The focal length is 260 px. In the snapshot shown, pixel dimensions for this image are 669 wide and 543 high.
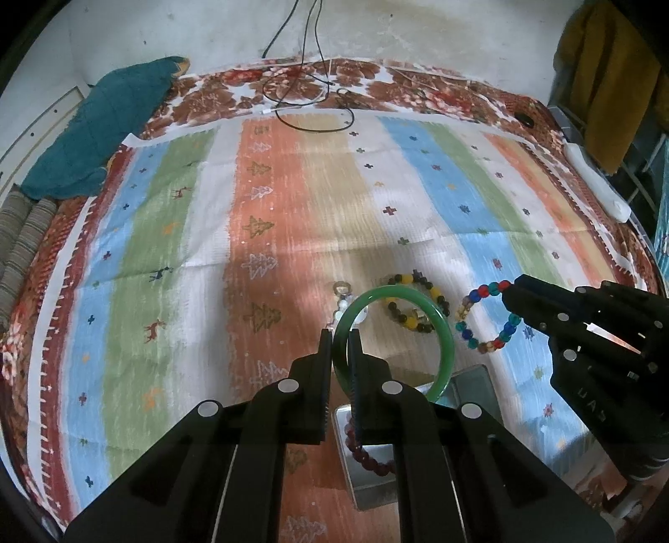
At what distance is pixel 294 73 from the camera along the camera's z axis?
2.018ft

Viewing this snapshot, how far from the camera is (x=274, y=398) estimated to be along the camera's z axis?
7.0cm

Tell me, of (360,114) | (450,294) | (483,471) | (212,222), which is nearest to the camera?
(483,471)

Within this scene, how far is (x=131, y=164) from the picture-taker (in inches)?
15.85

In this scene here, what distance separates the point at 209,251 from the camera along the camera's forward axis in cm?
30.1

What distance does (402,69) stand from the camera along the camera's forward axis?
0.668 metres

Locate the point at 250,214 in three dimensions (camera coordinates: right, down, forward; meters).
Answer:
(-0.124, -0.085, 0.339)

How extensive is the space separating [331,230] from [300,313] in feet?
0.410

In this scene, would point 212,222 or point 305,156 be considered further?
point 305,156

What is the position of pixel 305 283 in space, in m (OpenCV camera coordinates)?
(-0.039, 0.009, 0.293)

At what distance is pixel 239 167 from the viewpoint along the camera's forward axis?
0.394 m

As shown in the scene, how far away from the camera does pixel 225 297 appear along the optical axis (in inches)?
10.68

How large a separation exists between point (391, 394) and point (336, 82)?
822mm

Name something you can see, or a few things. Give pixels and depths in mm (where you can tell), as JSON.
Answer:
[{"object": "teal cloth", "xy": [105, 125]}, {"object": "metal tin", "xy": [372, 480], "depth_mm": 185}, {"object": "dark red bead bracelet", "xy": [368, 460]}, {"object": "striped cloth", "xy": [293, 209], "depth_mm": 352}, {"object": "green bangle", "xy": [443, 334]}]

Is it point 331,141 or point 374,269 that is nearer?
point 374,269

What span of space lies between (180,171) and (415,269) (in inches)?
17.45

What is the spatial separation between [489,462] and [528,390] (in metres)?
0.295

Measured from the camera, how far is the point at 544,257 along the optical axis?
360 mm
